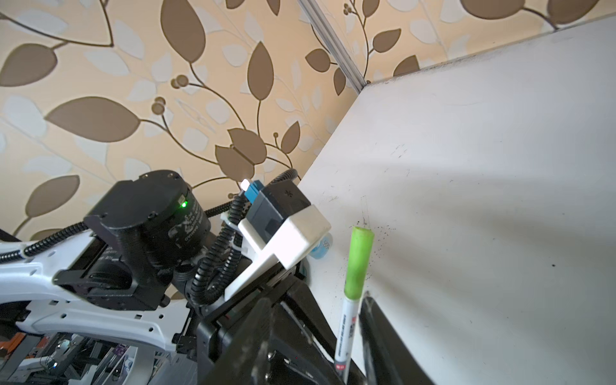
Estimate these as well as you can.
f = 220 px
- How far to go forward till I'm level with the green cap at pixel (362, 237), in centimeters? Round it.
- Approximately 3 cm.
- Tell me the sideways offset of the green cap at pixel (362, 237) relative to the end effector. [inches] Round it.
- 1 in to the right, roughly.
